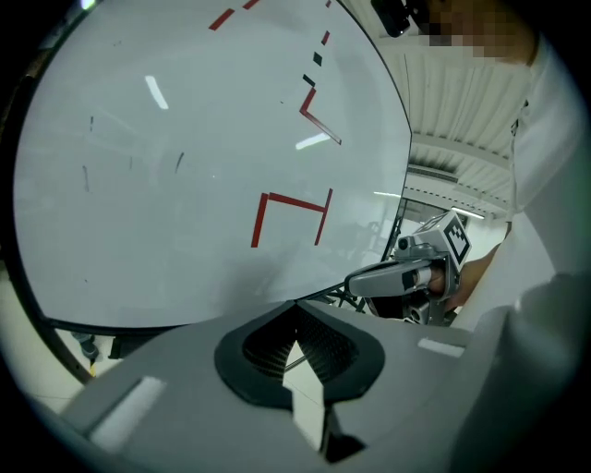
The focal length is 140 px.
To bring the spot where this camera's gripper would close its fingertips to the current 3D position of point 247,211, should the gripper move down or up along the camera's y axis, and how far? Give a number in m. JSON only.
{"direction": "up", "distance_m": 0.085}

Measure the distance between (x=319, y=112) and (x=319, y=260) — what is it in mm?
303

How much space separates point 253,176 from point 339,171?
0.188m

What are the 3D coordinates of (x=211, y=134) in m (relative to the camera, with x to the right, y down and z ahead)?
(-0.094, -0.111, 0.120)

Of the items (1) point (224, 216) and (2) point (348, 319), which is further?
(1) point (224, 216)

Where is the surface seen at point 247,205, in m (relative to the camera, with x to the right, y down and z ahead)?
(-0.065, -0.039, 0.177)

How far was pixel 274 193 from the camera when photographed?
197mm

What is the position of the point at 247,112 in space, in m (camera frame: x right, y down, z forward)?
(-0.059, -0.151, 0.133)

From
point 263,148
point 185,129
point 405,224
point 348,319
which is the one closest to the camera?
point 348,319

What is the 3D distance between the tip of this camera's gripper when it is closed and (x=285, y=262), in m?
0.148

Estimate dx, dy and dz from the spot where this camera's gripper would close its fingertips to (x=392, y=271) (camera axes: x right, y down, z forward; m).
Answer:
(0.099, -0.013, 0.024)

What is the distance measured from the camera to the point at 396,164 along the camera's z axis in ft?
1.650

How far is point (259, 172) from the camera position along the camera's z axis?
0.172 m

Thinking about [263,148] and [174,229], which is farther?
[263,148]

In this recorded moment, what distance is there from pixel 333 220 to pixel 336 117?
21.7cm

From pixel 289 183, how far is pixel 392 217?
2.273 feet

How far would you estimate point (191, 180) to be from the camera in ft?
0.410

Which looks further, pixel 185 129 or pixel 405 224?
pixel 405 224

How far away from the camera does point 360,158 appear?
0.309 metres

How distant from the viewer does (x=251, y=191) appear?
6.88 inches

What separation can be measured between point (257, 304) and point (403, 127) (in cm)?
91.3

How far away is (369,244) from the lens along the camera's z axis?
0.527 metres

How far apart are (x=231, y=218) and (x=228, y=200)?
23mm

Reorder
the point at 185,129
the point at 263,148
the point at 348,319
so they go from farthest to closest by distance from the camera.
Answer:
1. the point at 263,148
2. the point at 185,129
3. the point at 348,319

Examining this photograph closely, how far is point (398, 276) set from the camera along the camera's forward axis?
0.130 metres

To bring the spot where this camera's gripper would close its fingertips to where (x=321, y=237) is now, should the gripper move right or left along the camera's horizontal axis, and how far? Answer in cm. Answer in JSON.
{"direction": "right", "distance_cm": 4.8}

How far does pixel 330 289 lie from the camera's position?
1.354 feet
